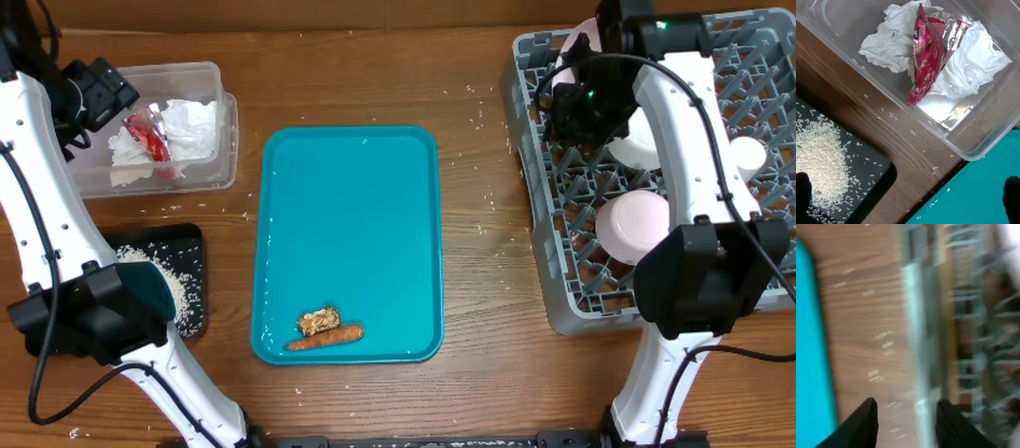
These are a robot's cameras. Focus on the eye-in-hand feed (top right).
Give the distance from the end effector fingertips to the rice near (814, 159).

It measures 284 millimeters.

